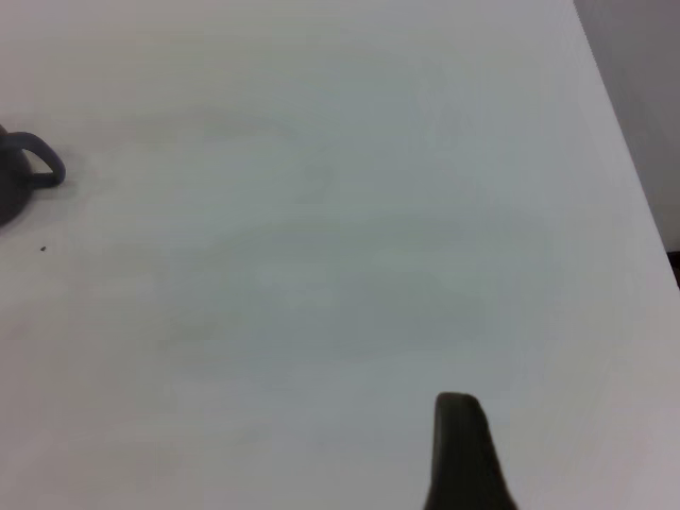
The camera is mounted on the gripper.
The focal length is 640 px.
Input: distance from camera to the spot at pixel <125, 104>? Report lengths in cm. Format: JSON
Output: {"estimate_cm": 62.4}
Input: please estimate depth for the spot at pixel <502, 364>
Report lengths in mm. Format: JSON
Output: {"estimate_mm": 493}
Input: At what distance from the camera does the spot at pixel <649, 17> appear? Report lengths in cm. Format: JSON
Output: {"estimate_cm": 74.4}
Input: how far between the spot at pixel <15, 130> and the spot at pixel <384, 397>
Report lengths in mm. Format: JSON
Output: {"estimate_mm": 424}
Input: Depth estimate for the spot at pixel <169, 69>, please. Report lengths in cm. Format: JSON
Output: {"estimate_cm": 64.6}
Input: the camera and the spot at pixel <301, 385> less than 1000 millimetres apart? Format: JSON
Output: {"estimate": true}
